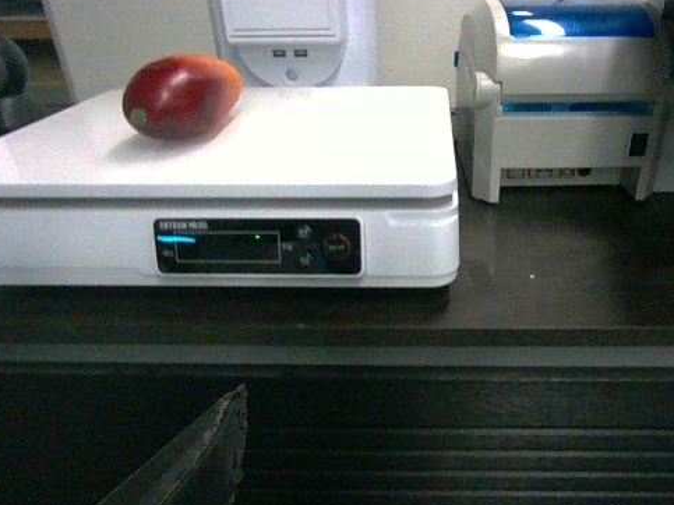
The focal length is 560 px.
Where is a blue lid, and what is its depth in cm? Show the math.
Position in the image: (536, 17)
Endpoints: (508, 18), (649, 18)
Apparent size = 649 - 508 = 141 px
Real size: about 12.0 cm
Depth = focal length * real size / apparent size = 560 * 12.0 / 141 = 47.7 cm
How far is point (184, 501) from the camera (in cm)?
7.7
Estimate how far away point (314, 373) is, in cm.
37.5
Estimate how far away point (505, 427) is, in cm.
39.9
